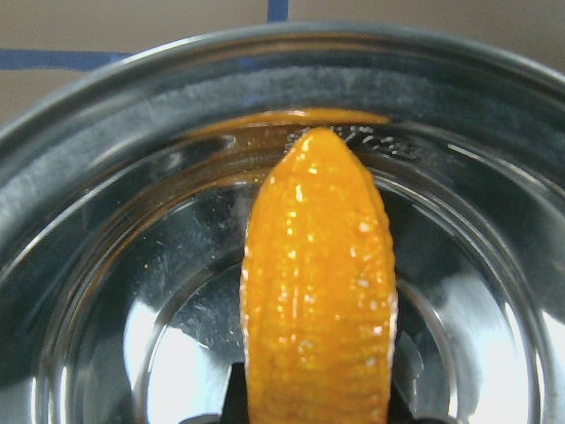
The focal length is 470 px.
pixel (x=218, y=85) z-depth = 11.4 cm
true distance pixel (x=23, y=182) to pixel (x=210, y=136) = 4.6 cm
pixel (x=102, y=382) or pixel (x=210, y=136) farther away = Pixel (x=102, y=382)
